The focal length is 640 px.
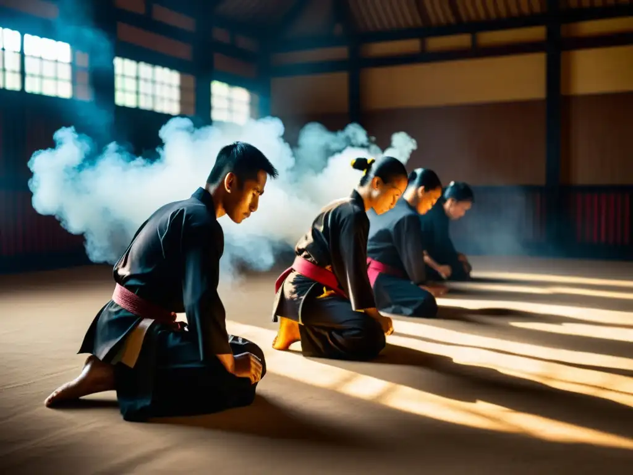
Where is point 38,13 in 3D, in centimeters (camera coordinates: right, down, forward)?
(-287, -230, 660)

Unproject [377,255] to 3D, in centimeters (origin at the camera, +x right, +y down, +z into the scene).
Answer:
(42, 12, 437)

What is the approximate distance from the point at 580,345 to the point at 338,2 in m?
7.52

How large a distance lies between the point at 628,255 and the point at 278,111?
551 cm

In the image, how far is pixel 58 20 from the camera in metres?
6.80

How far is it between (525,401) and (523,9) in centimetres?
736

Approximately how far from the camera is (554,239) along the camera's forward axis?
8445 millimetres

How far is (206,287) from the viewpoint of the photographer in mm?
2053

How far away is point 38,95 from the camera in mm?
6723

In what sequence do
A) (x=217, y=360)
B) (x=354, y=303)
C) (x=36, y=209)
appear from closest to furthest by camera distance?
1. (x=217, y=360)
2. (x=354, y=303)
3. (x=36, y=209)

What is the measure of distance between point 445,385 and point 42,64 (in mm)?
5833

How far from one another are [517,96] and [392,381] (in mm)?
6939

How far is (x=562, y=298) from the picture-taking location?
500cm

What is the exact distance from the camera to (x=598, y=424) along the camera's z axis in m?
2.13

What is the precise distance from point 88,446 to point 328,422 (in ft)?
2.54

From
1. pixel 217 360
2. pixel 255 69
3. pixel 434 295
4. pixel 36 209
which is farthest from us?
pixel 255 69

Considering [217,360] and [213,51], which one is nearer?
[217,360]

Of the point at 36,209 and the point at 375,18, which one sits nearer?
the point at 36,209

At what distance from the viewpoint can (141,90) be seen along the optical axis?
8016 millimetres

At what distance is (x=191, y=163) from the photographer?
679 centimetres

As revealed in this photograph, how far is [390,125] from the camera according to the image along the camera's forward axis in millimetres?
9508

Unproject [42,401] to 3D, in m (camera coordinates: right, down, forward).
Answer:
(-1.02, 0.61, 2.38)

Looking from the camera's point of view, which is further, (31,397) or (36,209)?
(36,209)
